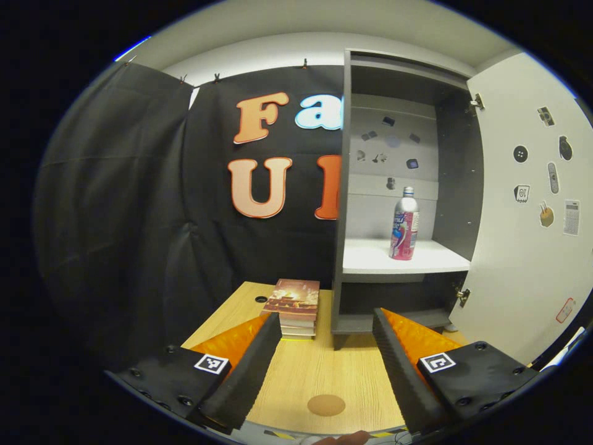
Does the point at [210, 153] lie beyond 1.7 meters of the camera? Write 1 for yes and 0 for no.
0
